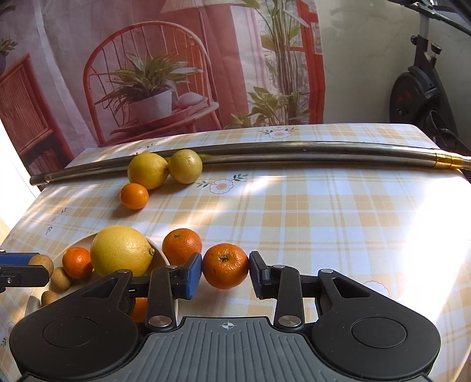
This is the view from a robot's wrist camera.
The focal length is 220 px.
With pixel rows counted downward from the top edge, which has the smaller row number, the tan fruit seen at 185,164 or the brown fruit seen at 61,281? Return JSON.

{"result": "the tan fruit"}

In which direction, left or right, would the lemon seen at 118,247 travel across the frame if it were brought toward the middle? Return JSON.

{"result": "right"}

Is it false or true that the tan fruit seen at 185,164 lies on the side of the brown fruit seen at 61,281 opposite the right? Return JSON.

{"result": "false"}

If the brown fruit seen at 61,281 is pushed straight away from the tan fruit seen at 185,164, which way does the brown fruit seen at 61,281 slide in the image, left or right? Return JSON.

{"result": "left"}

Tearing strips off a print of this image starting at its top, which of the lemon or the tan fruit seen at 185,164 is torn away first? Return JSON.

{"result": "the tan fruit"}

